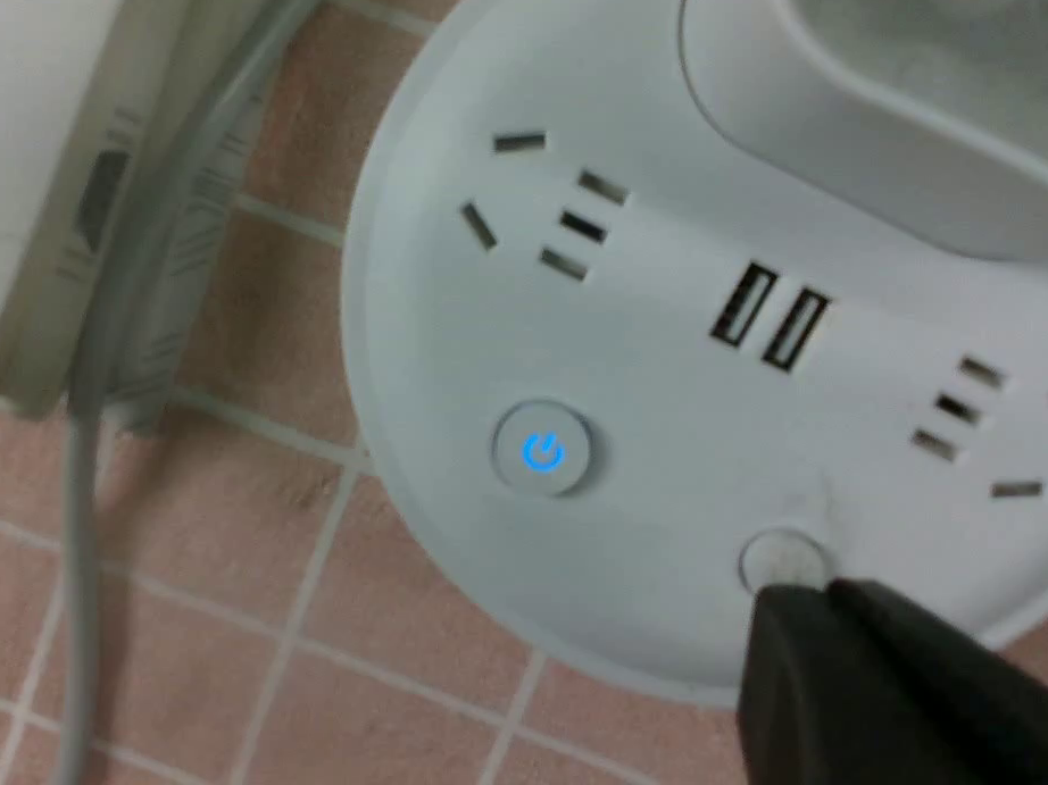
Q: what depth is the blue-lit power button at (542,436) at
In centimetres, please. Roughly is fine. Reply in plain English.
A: The distance from the camera to the blue-lit power button at (542,436) is 16 centimetres.
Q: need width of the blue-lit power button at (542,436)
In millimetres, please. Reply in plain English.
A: The breadth of the blue-lit power button at (542,436) is about 15 millimetres.
